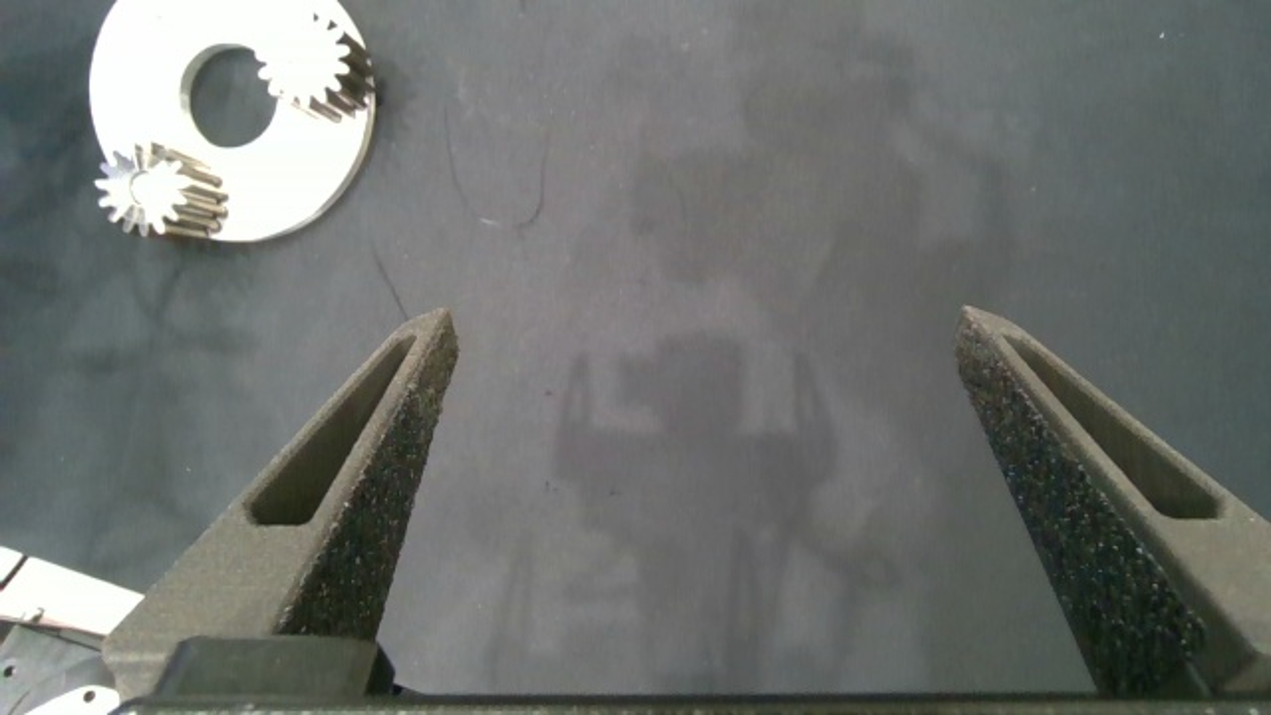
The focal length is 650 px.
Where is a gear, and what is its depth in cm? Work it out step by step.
Pixel: (165, 197)
Edge pixels: (159, 234), (163, 148)
Span in the image = √((163 − 159)² + (234 − 148)²) = 86 px
True span ≈ 3.9 cm
Distance from the camera = focal length × true span ÷ span in the image = 650 × 3.9 ÷ 86 = 29.5 cm
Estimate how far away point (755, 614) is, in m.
0.313
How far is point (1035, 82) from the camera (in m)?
0.297
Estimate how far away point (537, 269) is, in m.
0.312
